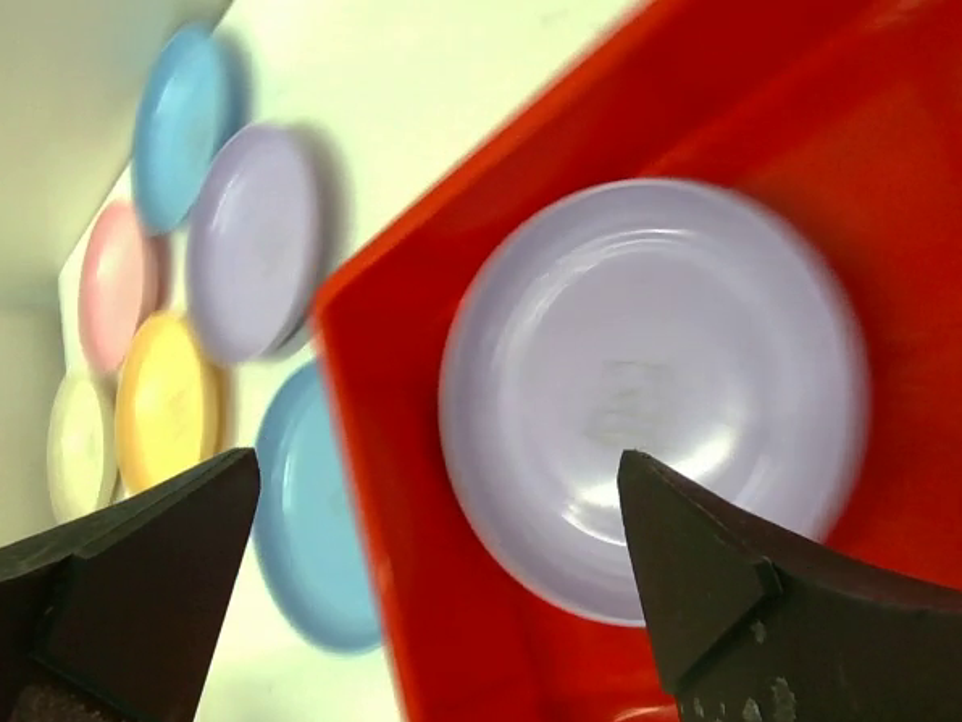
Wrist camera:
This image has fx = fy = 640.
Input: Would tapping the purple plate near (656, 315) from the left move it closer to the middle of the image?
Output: no
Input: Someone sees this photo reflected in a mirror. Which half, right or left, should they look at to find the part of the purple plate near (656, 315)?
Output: left
